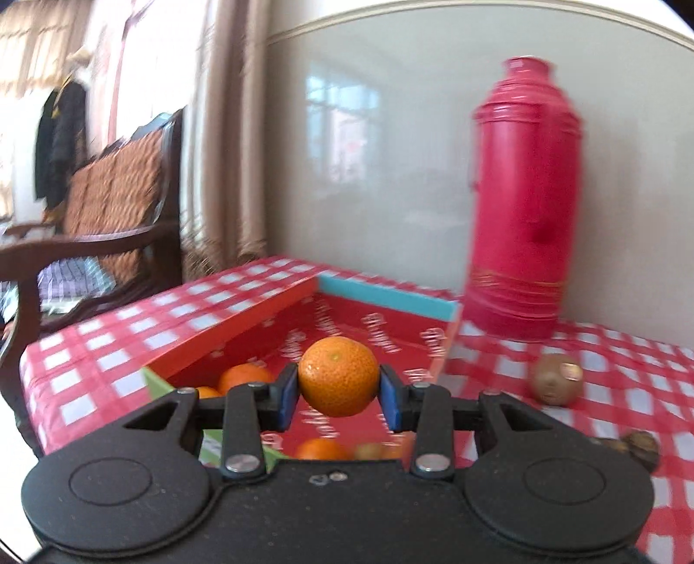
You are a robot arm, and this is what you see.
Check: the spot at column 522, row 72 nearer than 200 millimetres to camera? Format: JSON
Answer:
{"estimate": false}
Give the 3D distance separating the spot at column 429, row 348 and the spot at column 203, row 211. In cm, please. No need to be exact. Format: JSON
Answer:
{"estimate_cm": 53}
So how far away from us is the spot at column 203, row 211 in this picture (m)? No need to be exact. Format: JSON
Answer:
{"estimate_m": 0.62}
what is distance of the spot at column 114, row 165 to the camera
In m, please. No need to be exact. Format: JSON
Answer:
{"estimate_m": 0.94}
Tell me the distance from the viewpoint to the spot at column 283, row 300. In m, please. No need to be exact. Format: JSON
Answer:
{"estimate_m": 0.32}
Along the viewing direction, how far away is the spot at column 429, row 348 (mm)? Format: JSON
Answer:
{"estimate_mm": 332}
